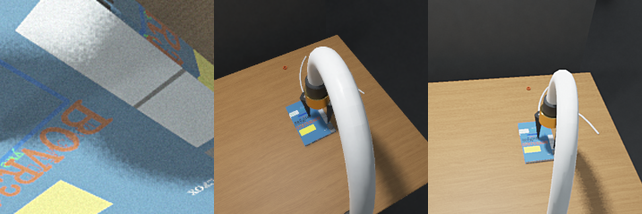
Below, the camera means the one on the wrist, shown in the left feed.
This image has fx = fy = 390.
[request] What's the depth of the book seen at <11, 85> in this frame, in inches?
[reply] ~4.0 in
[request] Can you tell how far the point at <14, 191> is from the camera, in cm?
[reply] ~13.6 cm
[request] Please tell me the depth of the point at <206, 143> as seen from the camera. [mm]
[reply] ~120 mm
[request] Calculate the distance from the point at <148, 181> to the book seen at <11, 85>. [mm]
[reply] ~59 mm
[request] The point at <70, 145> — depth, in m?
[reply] ~0.119 m
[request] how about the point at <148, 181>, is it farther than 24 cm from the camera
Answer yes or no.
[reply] no
